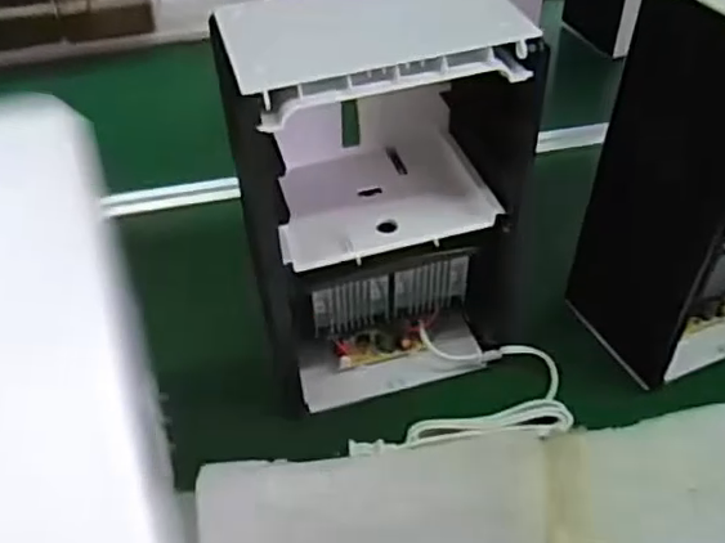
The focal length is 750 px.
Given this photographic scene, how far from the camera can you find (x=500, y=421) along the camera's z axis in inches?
26.60

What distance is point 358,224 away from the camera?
0.606 meters

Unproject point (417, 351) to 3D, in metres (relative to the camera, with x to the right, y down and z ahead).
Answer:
(0.053, 0.079, 0.744)

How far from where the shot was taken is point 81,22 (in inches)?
48.83

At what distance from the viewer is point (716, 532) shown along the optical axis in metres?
0.606

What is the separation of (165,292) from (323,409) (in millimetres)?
194

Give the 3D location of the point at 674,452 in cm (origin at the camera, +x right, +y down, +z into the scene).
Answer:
(26.1, 15.2, 64.7)

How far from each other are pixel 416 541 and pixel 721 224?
0.331m

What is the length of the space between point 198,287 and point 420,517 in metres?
0.309

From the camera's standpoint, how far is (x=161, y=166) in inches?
55.98

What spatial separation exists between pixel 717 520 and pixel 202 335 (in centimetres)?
47.9

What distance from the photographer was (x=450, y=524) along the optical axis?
1.941 feet

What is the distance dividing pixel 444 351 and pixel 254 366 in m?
0.192

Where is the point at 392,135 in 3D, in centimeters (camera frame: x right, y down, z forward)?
(2.5, -12.4, 68.0)

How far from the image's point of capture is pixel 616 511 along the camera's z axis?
24.37 inches

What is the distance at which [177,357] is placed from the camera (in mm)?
734

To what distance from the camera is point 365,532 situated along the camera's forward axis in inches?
23.05

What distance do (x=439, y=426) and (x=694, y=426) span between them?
0.216m
